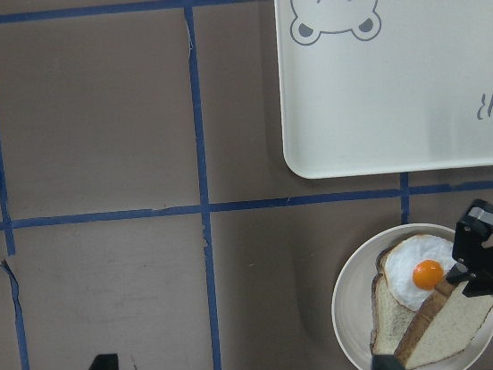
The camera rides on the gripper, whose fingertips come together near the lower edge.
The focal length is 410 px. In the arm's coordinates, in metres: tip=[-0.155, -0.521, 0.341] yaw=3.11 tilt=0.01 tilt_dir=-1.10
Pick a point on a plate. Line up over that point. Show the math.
Plate: pixel (353, 323)
Going straight down, the gripper lands at: (221, 236)
Error right in the image: about 0.161 m
Error up in the image: about -0.110 m
Image right, in the arm's axes = (cos(yaw), sin(yaw)) = (cos(3.11), sin(3.11)) = (-1.000, 0.032)
Image up, in the arm's axes = (-sin(yaw), cos(yaw)) = (-0.032, -1.000)
Move = error right * image right + error up * image up = 0.161 * (-1.000, 0.032) + (-0.110) * (-0.032, -1.000) = (-0.157, 0.115) m
Target = tip + move = (-0.155, -0.521) + (-0.157, 0.115) = (-0.312, -0.406) m
Distance to move = sqrt((-0.157)^2 + 0.115^2) = 0.195 m
Lined up already (within 0.02 m)? 0.195 >= 0.02, so no
